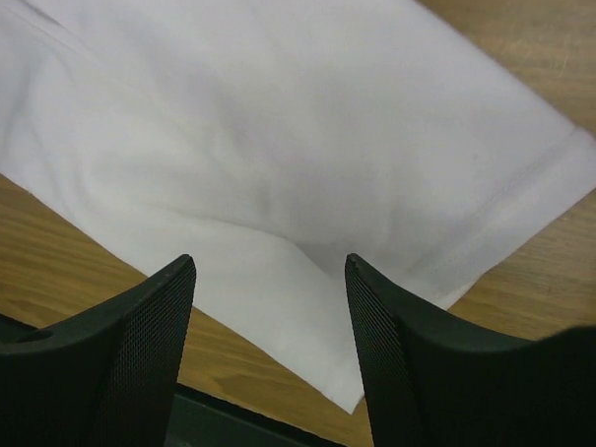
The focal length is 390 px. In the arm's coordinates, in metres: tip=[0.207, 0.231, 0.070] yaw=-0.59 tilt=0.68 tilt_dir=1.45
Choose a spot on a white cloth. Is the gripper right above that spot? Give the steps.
White cloth: at (266, 126)
Where the gripper would land: (309, 221)
Error right in the picture ≈ -0.023 m
Error up in the picture ≈ 0.048 m
Picture right, in the arm's axes = (cos(yaw), sin(yaw)) = (cos(-0.59), sin(-0.59)) = (0.831, -0.556)
Picture up, in the arm's axes = (-sin(yaw), cos(yaw)) = (0.556, 0.831)
Move = error right × picture right + error up × picture up = -0.023 × (0.831, -0.556) + 0.048 × (0.556, 0.831) = (0.008, 0.053) m
Target = tip + move = (0.207, 0.231) + (0.008, 0.053) = (0.215, 0.284) m
Distance to move = √(0.008² + 0.053²) = 0.054 m
Lined up (within 0.02 m)? 0.054 ≥ 0.02, so no
